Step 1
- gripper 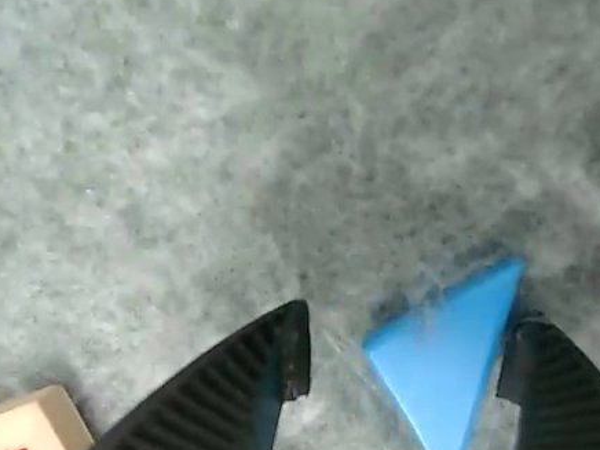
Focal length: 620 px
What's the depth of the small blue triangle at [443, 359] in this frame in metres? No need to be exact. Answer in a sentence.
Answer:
Its depth is about 0.12m.
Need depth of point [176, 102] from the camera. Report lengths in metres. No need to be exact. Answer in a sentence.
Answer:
I'd estimate 0.13m.
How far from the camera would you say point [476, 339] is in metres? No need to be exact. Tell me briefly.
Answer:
About 0.12m.
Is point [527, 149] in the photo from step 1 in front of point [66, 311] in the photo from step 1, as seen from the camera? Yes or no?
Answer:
Yes.
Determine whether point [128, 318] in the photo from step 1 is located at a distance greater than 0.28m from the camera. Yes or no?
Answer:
No.
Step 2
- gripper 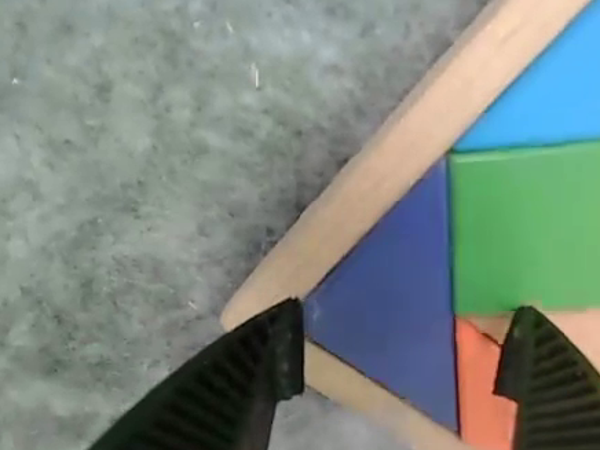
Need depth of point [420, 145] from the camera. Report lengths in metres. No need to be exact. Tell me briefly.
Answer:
Depth: 0.12m.
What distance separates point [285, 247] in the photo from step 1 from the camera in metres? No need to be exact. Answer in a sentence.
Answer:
That's 0.13m.
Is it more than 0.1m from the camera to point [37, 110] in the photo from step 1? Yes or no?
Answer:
Yes.
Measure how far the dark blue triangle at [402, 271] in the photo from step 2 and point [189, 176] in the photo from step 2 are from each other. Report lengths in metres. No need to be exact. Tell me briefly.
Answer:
About 0.05m apart.
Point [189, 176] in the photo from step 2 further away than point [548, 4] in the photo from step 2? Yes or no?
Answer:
Yes.
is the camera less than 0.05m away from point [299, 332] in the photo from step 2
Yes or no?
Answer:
No.
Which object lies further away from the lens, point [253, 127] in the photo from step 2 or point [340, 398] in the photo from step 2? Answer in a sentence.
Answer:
Point [340, 398] in the photo from step 2 sits farther back.
